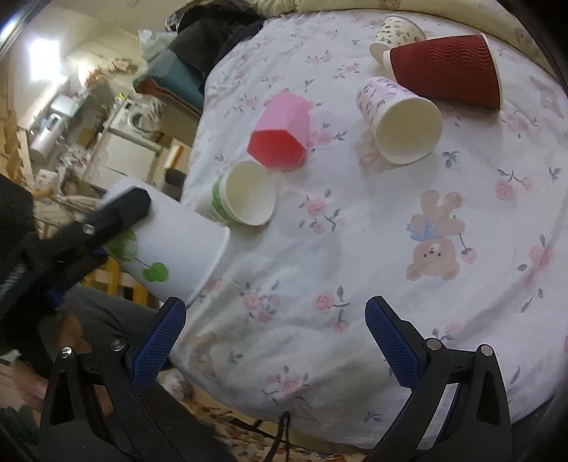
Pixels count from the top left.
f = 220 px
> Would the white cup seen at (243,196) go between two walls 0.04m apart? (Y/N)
N.
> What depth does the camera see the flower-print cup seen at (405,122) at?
About 13.3cm.
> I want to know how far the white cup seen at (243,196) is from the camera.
About 23.5cm.
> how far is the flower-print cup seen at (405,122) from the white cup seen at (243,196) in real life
About 17.7cm.
